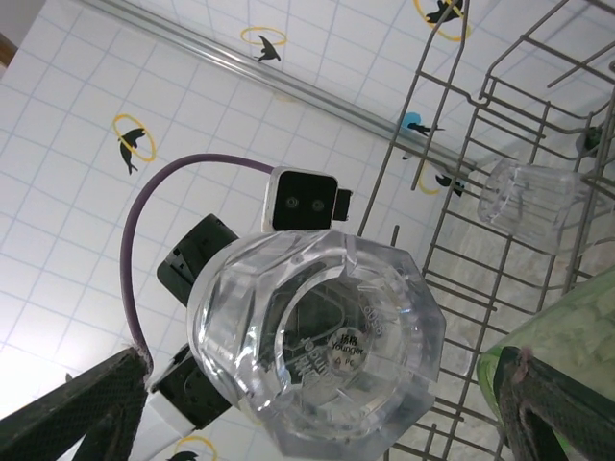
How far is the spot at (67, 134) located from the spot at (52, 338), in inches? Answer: 15.7 inches
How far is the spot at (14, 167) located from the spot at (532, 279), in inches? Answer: 36.0 inches
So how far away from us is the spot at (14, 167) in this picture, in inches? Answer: 28.6 inches
